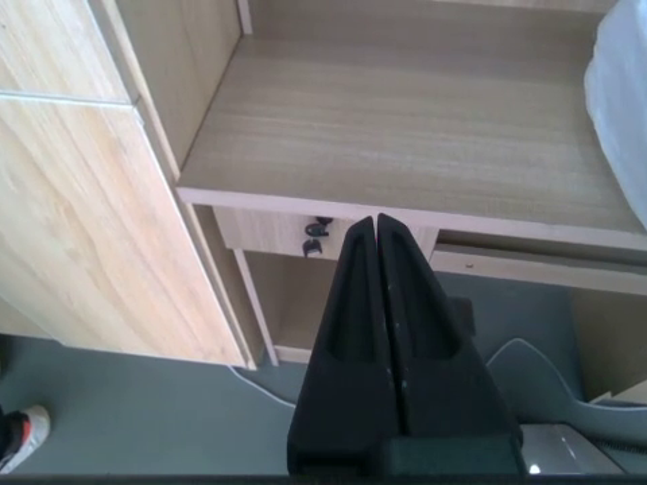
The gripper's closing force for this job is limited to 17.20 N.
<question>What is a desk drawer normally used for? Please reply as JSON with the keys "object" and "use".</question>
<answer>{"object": "desk drawer", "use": "storing small items such as stationery and papers"}</answer>
<question>How far away does the point @ <316, 231> sit from the point where this was shot?</question>
<answer>about 539 mm</answer>
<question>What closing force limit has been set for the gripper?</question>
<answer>The gripper's closing force is limited to 17.20 N.</answer>
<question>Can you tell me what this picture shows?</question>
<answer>A black two-fingered gripper points toward a light wood-grain desk with a drawer and open spaces beneath it, beside a pale wooden cabinet on a grey-green floor.</answer>
<question>For the spot at <562, 364> and the spot at <570, 50>, which is farther from the camera?</question>
<answer>the spot at <562, 364></answer>
<question>For this photo, is the spot at <0, 352> or the spot at <351, 214> closer to the camera?</question>
<answer>the spot at <351, 214></answer>
<question>Camera-to-spot at <51, 151> range?</question>
<answer>about 488 mm</answer>
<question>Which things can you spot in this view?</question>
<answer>I can see a wooden desk, a drawer, a pale cabinet, a black gripper, a light-coloured cable, part of a shoe and something whitish at the right edge.</answer>
